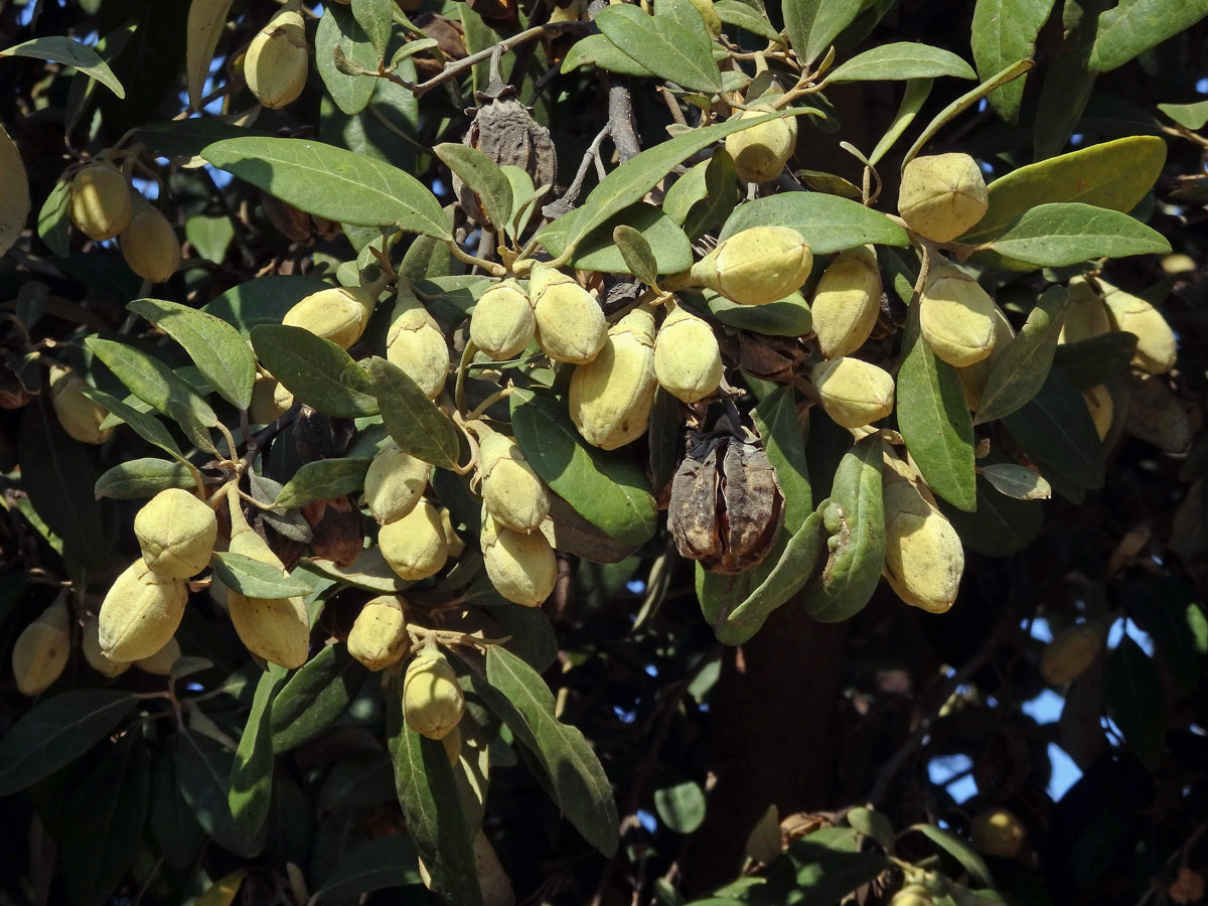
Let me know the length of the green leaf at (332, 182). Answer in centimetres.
6.5 centimetres
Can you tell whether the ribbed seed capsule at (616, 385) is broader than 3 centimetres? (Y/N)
N
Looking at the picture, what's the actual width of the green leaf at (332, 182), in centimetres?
1.8 centimetres
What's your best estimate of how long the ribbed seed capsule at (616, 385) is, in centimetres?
3.5 centimetres
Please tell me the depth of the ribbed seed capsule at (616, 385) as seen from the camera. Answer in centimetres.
49.7 centimetres
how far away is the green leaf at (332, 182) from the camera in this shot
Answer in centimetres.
54.1 centimetres
